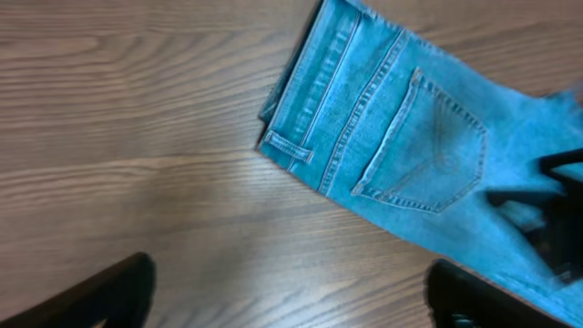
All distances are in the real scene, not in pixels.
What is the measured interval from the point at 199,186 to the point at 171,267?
0.087 m

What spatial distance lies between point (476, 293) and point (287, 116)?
25.9 centimetres

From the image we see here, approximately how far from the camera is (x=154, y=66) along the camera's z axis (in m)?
0.297

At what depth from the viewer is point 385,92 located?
1.018 feet

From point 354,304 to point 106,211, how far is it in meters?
0.284

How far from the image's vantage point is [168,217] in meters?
0.301

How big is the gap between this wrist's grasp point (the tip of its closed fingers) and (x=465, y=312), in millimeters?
50

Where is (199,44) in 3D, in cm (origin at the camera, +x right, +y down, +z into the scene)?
(-9.5, -12.4, 30.4)

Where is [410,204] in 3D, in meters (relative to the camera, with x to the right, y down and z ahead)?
(0.132, 0.045, 0.330)

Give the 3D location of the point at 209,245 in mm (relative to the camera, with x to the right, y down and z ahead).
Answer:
(-87, 84, 309)

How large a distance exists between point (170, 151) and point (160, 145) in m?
0.012

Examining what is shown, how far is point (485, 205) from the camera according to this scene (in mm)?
354

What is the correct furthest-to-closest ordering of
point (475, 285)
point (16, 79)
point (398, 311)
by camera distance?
point (398, 311) > point (16, 79) > point (475, 285)

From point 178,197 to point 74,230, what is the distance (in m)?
0.102

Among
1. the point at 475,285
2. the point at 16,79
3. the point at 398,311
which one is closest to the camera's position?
the point at 475,285

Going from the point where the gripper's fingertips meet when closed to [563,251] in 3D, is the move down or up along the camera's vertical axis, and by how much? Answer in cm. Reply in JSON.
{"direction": "down", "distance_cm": 2.2}

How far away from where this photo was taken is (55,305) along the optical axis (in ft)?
0.198

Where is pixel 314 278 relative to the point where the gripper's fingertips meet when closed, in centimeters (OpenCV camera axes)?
(2.6, 9.3, 23.4)

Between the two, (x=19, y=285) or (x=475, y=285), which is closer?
(x=475, y=285)

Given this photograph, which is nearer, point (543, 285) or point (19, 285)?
point (19, 285)

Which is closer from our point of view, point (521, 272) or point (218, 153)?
point (218, 153)

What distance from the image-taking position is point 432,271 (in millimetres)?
92

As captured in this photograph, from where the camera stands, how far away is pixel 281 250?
1.056 ft

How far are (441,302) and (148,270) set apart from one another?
3.52 inches

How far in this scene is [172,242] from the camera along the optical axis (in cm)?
30.2

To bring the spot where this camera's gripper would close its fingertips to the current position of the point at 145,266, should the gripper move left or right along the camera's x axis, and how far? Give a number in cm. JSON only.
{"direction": "left", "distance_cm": 4.4}

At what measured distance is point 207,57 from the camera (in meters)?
0.306
